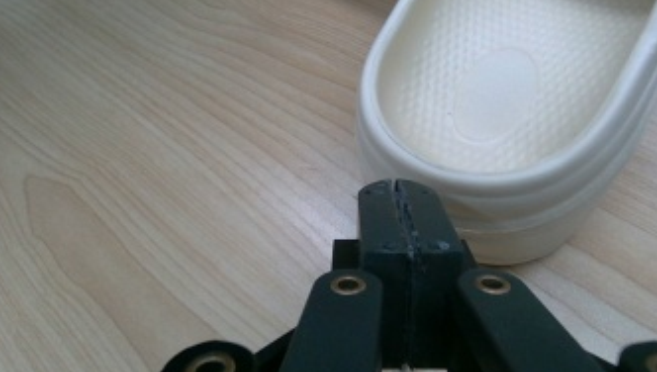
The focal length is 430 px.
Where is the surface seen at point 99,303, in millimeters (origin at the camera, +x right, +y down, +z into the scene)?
(-83, 43, 163)

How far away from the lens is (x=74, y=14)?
0.878 ft

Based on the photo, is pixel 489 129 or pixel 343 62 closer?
pixel 489 129

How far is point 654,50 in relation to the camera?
87 millimetres

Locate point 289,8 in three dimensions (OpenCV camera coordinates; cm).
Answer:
(-2.0, -9.5, 23.4)

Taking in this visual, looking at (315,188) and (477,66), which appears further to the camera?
(315,188)

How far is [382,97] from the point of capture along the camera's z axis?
0.113 metres

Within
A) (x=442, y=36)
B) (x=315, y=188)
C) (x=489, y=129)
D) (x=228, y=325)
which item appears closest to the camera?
(x=489, y=129)

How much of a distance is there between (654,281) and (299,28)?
189 mm

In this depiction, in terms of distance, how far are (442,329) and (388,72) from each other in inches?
2.78

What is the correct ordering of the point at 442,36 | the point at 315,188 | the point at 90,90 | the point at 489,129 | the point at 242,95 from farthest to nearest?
the point at 90,90 → the point at 242,95 → the point at 315,188 → the point at 442,36 → the point at 489,129

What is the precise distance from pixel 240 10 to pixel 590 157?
0.206 metres

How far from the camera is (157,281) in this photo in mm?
163

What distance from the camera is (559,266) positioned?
0.450 ft

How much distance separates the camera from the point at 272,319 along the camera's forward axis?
147 millimetres

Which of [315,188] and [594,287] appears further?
[315,188]

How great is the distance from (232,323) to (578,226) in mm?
123

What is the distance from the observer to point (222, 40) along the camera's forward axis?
23.0 centimetres

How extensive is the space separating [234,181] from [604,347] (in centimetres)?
14.4

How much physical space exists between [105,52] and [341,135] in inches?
5.85

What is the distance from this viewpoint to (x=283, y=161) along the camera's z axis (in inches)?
7.14

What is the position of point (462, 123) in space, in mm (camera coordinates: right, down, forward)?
(35, -16, 112)

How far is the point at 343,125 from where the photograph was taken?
0.607 feet
